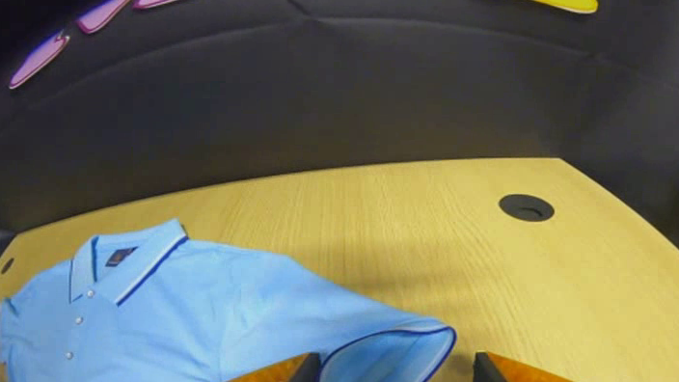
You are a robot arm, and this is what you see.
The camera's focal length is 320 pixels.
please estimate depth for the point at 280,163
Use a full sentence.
From the viewpoint of this photo, the point at 280,163 is 15.5 in away.
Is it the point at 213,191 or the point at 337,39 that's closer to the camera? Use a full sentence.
In this photo, of the point at 213,191 and the point at 337,39, the one closer to the camera is the point at 337,39.
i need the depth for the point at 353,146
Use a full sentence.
The range from the camera to the point at 353,146 is 15.1 in.
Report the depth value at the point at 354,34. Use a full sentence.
The depth of the point at 354,34 is 10.9 in.
